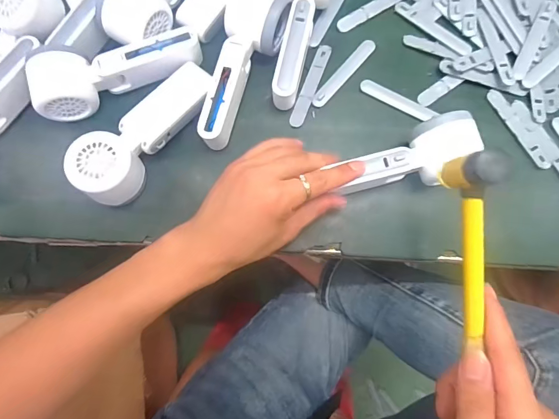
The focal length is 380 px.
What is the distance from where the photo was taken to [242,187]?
12.00 inches

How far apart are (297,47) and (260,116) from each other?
0.077 metres

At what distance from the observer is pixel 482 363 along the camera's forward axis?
0.253m

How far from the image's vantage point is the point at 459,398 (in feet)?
0.822

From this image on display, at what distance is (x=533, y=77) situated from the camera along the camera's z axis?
1.287ft

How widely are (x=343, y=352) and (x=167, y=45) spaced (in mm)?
441

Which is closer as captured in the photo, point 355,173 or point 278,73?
point 355,173

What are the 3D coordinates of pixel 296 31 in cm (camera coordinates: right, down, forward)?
(1.6, -17.2, 36.8)

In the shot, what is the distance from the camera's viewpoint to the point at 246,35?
382mm

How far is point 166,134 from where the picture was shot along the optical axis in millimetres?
370

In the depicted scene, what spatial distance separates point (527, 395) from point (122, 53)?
0.425 metres

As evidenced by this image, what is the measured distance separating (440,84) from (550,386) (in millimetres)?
301

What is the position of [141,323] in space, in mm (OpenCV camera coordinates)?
(-111, 92, 306)

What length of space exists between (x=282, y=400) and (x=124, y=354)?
298 millimetres

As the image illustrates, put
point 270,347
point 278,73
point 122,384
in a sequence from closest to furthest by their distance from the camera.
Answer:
point 278,73
point 270,347
point 122,384

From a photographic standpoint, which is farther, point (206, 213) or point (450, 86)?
point (450, 86)

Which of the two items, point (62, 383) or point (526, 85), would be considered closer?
point (62, 383)

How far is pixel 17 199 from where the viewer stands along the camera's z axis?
1.362 ft

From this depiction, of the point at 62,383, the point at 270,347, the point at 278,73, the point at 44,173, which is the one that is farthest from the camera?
the point at 270,347

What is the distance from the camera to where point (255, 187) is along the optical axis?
301mm

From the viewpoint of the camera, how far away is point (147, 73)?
0.392 meters

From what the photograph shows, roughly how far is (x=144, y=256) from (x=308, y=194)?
14.7cm

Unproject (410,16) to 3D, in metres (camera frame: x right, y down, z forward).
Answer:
(0.142, -0.209, 0.412)
